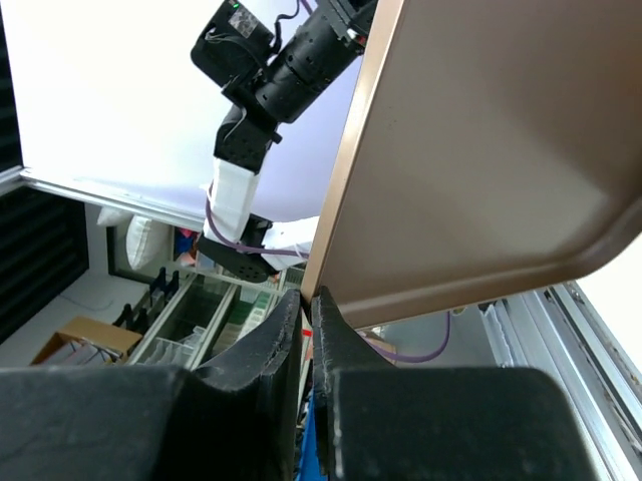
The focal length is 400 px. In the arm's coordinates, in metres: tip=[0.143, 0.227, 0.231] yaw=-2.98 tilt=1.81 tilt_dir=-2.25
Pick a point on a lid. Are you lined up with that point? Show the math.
Lid: pixel (487, 175)
Going straight down, the gripper lands at: (309, 294)
Error right in the picture: about 0.062 m
Error up in the picture: about -0.002 m
Picture right, in the arm's axes = (cos(yaw), sin(yaw)) = (cos(-2.98), sin(-2.98)) = (-0.987, -0.161)
Picture up, in the arm's axes = (-sin(yaw), cos(yaw)) = (0.161, -0.987)
Move = error right * picture right + error up * picture up = 0.062 * (-0.987, -0.161) + (-0.002) * (0.161, -0.987) = (-0.062, -0.008) m
New position = tip + move = (0.143, 0.227) + (-0.062, -0.008) = (0.081, 0.219) m
Distance to move = sqrt((-0.062)^2 + (-0.008)^2) = 0.063 m
Lined up (within 0.02 m)? 0.063 >= 0.02, so no
